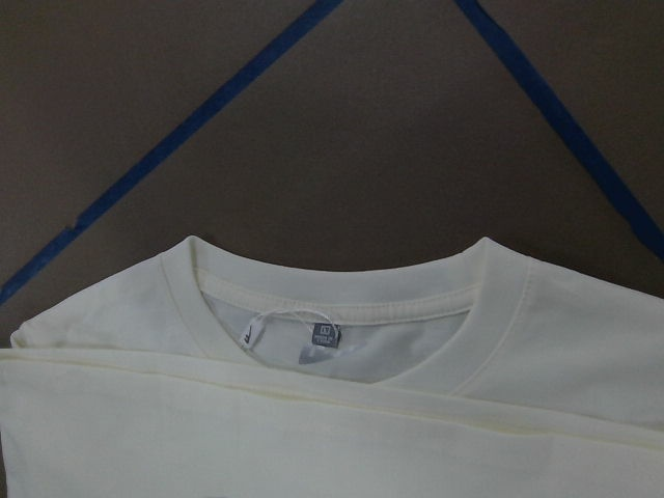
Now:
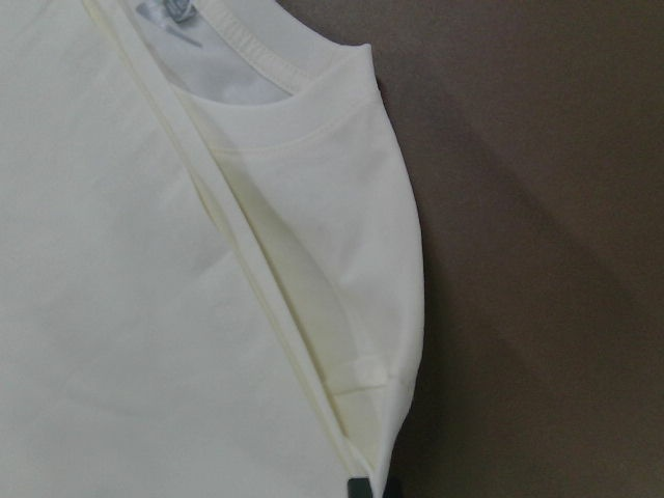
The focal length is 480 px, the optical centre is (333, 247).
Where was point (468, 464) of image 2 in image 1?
out of view
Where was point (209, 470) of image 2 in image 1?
out of view
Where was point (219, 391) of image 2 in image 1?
out of view
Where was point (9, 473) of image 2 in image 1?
out of view
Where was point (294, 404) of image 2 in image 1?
out of view
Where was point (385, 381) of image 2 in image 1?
out of view
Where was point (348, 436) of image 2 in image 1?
out of view
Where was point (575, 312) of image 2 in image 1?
out of view
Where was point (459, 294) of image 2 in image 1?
out of view
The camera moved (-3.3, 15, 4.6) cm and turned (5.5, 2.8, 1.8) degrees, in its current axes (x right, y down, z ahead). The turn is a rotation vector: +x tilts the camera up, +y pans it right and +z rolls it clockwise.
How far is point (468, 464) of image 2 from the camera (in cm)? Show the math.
Match in image 1: out of view, so can't triangulate
Depth by eye ≈ 19.6 cm
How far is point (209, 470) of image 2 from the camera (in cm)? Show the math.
Match in image 1: out of view, so can't triangulate
Depth by eye ≈ 21.8 cm
